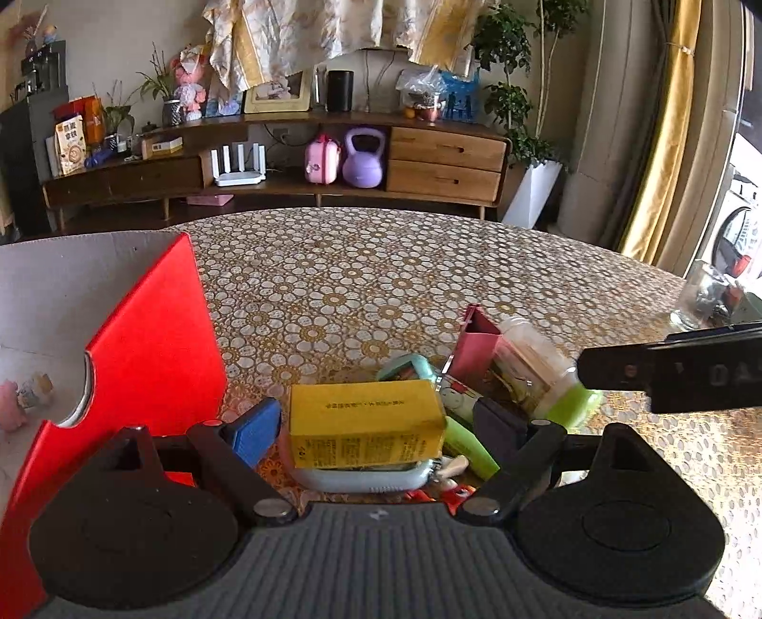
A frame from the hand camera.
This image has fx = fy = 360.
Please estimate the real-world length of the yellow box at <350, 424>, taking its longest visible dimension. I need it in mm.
About 70 mm.
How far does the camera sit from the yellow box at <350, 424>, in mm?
About 151 mm.
